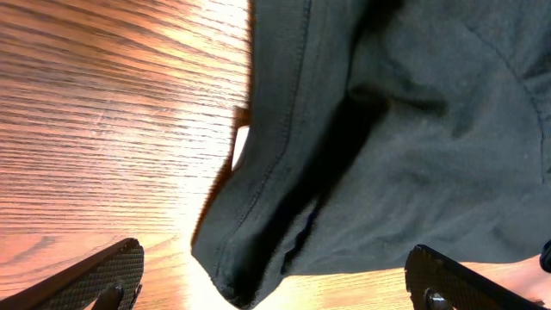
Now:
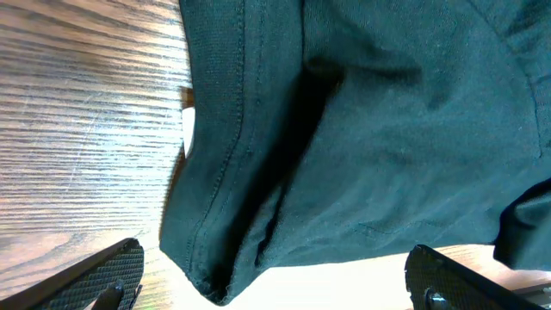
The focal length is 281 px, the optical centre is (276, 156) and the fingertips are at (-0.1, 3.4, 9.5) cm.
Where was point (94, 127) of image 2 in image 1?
[154, 138]
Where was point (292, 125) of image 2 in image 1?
[330, 145]
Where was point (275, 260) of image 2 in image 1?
[298, 268]
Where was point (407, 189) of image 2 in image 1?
[424, 206]
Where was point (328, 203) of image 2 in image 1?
[357, 217]
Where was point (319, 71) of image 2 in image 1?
[361, 99]
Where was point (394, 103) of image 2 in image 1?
[426, 132]
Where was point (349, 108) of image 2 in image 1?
[389, 134]
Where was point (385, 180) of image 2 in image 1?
[406, 197]
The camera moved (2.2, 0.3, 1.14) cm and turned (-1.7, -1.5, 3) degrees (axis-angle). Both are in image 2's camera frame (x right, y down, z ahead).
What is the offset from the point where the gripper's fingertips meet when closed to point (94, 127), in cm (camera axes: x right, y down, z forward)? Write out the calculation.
In image 1: (154, 138)
Lens distortion: small
Without the rotation = (154, 138) rotated by (1.7, 1.5, -3) degrees = (161, 136)
Disparity in x = 161 − 94 = 67 px
Pixels from centre = 161 − 276 = -115 px
Depth = (focal length × move right − pixels from centre × move ahead) ÷ disparity = (281 × 2.2 − (-115) × 1.14) ÷ 67 = (618.2 − (-131.1)) ÷ 67 = 749.3 ÷ 67 = 11.2 cm
Right of the camera ≈ -7.4 cm
Down from the camera ≈ -1.2 cm
Offset = (right, down, depth) − fingertips = (-7.4, -1.2, 11.2) − (-0.1, 3.4, 9.5) = (-7.3, -4.6, 1.7) cm
If I closed now, would that point be between the fingertips? no
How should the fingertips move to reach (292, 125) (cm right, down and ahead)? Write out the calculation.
In image 1: (330, 145)
Lens distortion: small
Without the rotation = (330, 145) rotated by (1.7, 1.5, -3) degrees = (337, 134)
Disparity in x = 337 − 292 = 45 px
Pixels from centre = 337 − 276 = 61 px
Depth = (focal length × move right − pixels from centre × move ahead) ÷ disparity = (281 × 2.2 − 61 × 1.14) ÷ 45 = (618.2 − 69.54) ÷ 45 = 548.66 ÷ 45 = 12.2 cm
Right of the camera = (x − centre x) × depth ÷ focal length = (292 − 276) × 12.2 ÷ 281 = 0.7 cm
Down from the camera = (y − centre y) × depth ÷ focal length = (125 − 156) × 12.2 ÷ 281 = -1.3 cm
Offset = (right, down, depth) − fingertips = (0.7, -1.3, 12.2) − (-0.1, 3.4, 9.5) = (0.8, -4.7, 2.7) cm
If I closed now, would that point be between the fingertips? no
